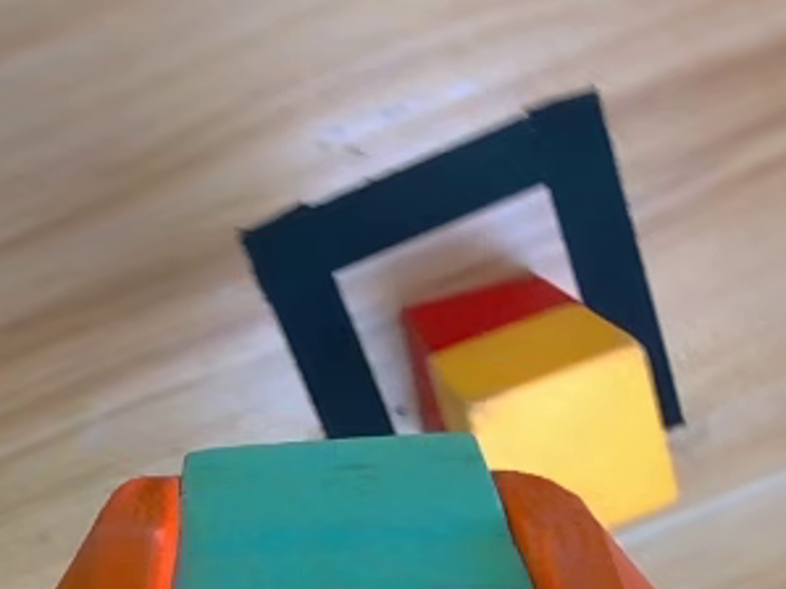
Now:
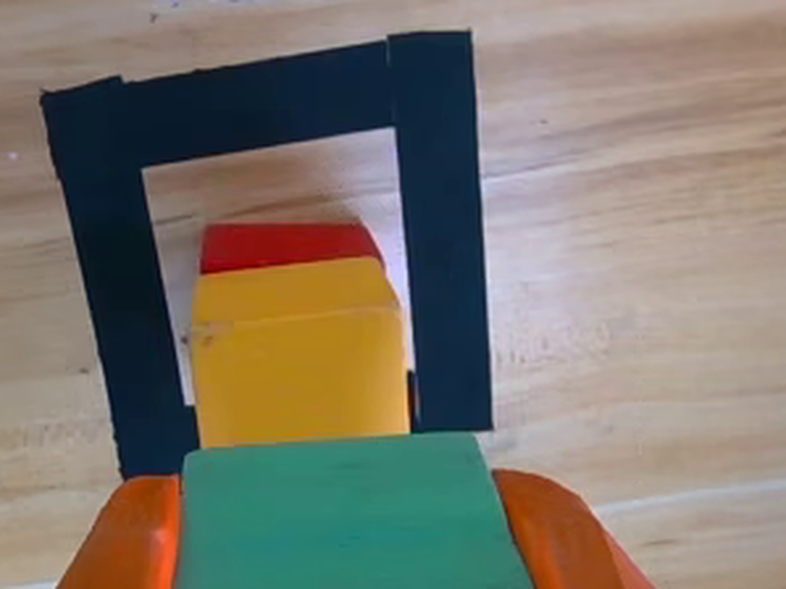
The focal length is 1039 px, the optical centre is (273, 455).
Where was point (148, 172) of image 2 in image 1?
[339, 274]
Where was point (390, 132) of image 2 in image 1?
[543, 191]
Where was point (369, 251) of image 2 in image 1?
[552, 295]
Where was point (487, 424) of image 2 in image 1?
[678, 418]
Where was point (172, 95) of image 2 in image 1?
[351, 207]
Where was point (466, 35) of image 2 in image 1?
[592, 92]
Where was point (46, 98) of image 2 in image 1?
[243, 235]
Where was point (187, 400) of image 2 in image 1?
hidden
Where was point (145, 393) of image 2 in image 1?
hidden
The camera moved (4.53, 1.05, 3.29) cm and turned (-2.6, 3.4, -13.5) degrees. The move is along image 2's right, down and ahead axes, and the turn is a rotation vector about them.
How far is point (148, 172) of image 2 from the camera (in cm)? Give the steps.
Same point in image 1: (339, 274)
Lens distortion: small
Without the rotation = (339, 274) rotated by (2.6, -3.4, 13.5) degrees = (324, 239)
Shift in x = 324 − 148 = 176 px
Pixels from centre = 324 − 273 = 51 px
Depth = (focal length × move right − pixels from centre × move ahead) / shift = (1039 × 4.53 − 51 × 3.29) / 176 = (4706.67 − 167.79) / 176 = 4538.88 / 176 = 25.8 cm
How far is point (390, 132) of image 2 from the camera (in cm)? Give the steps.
Same point in image 1: (543, 191)
Lens distortion: small
Without the rotation = (543, 191) rotated by (2.6, -3.4, 13.5) degrees = (540, 208)
Shift in x = 540 − 390 = 150 px
Pixels from centre = 540 − 273 = 267 px
Depth = (focal length × move right − pixels from centre × move ahead) / shift = (1039 × 4.53 − 267 × 3.29) / 150 = (4706.67 − 878.43) / 150 = 3828.24 / 150 = 25.5 cm
